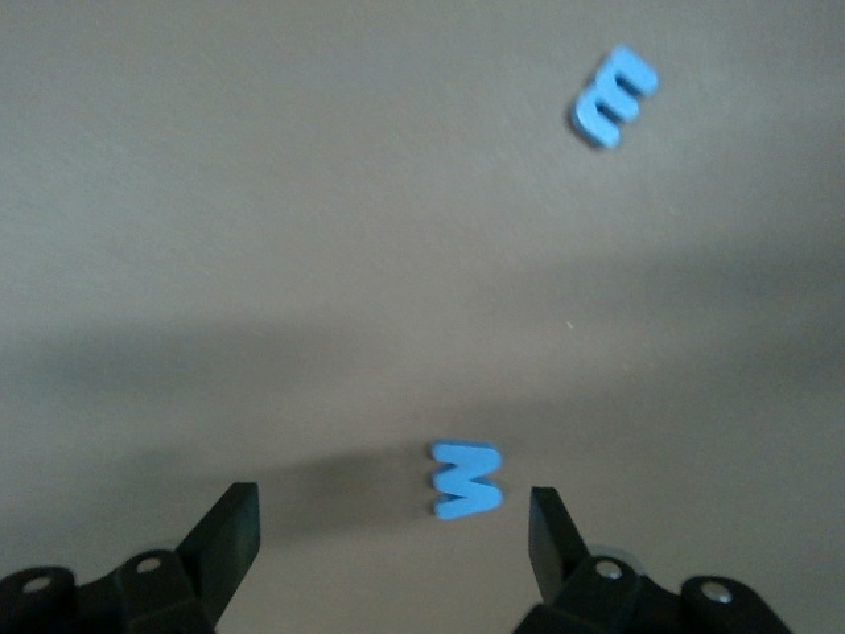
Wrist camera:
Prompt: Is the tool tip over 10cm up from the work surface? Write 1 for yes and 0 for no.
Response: 0

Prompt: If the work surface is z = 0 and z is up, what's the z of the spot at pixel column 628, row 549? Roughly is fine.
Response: 0cm

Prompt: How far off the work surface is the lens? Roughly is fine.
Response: 23cm

